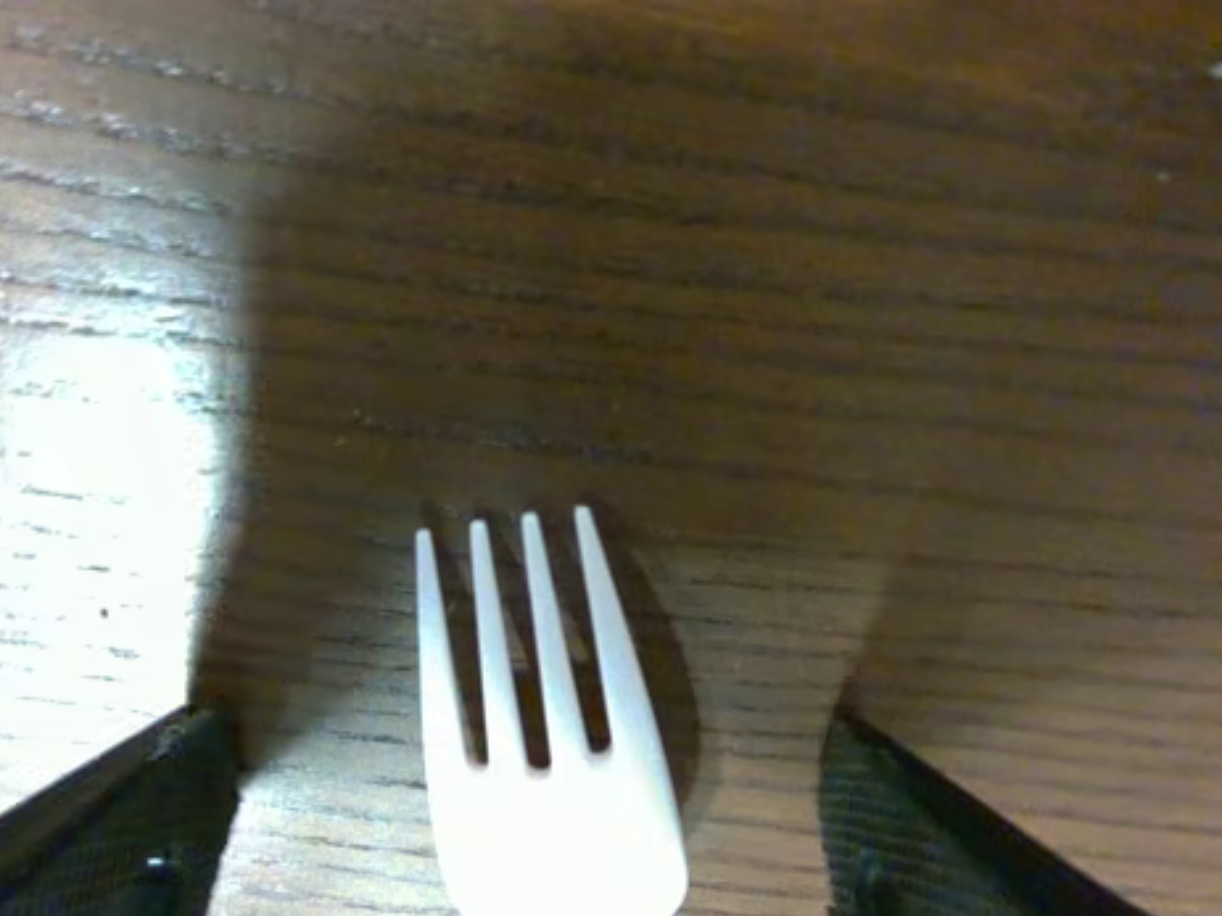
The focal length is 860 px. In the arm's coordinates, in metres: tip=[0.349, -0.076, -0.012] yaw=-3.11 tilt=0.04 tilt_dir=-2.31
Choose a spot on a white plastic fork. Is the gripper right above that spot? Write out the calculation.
White plastic fork: pixel (560, 853)
Spot straight below the gripper: (512, 786)
Error right in the image ≈ 0.005 m
Error up in the image ≈ -0.004 m
Image right, in the arm's axes = (cos(yaw), sin(yaw)) = (cos(-3.11), sin(-3.11)) = (-1.000, -0.032)
Image up, in the arm's axes = (-sin(yaw), cos(yaw)) = (0.032, -1.000)
Move = error right × image right + error up × image up = 0.005 × (-1.000, -0.032) + (-0.004) × (0.032, -1.000) = (-0.005, 0.004) m
Goal = tip + move = (0.349, -0.076) + (-0.005, 0.004) = (0.344, -0.072) m
Length of the move = √((-0.005)² + 0.004²) = 0.006 m
Lined up (within 0.02 m)? 0.006 < 0.02, so yes
